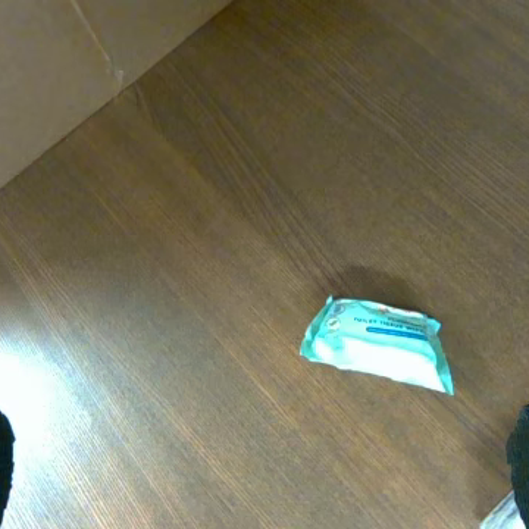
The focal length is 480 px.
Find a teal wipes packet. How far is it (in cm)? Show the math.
Pixel: (373, 338)
Opposite edges: (310, 324), (443, 355)
Size in pixels = √((443 − 310)² + (355 − 324)²) = 137 px
Actual size ≈ 11.2 cm
Distance = focal length × actual size / size in pixels = 480 × 11.2 / 137 = 39.2 cm
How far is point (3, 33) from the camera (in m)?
0.403
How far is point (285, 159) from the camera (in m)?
0.499
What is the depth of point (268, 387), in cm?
43.4
